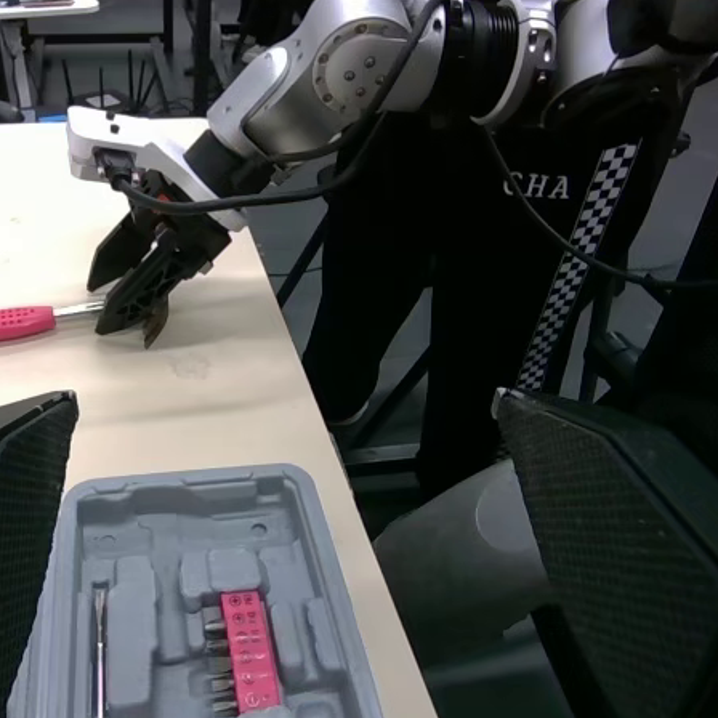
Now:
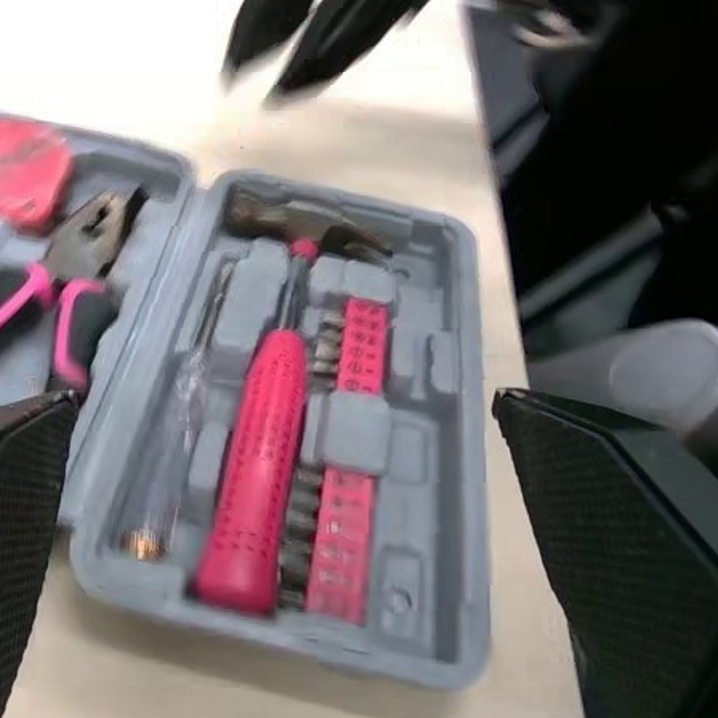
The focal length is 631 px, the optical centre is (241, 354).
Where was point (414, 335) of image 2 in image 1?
[290, 612]
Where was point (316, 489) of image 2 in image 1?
out of view
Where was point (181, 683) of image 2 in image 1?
out of view
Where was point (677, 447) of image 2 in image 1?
on the gripper
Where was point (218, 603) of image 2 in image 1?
out of view
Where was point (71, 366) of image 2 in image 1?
out of view
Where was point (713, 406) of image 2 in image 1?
hidden
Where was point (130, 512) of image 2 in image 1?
out of view
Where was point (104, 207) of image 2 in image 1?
out of view
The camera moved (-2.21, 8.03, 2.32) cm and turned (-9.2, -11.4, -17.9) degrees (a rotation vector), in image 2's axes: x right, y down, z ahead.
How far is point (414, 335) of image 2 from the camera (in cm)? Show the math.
Same point in image 1: (290, 612)
Lens distortion: small
Corrected for the turn = (290, 612) rotated by (9.2, 11.4, 17.9) degrees = (347, 527)
Shift in y = 527 − 335 = 192 px
Pixels from centre = 527 − 354 = 173 px
Depth = (focal length × move down − pixels from centre × move ahead) / shift = (631 × 8.03 − 173 × 2.32) / 192 = (5066.93 − 401.36) / 192 = 4665.57 / 192 = 24.3 cm
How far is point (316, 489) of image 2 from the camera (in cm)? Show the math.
Same point in image 1: out of view, so can't triangulate
Depth by eye ≈ 20.1 cm
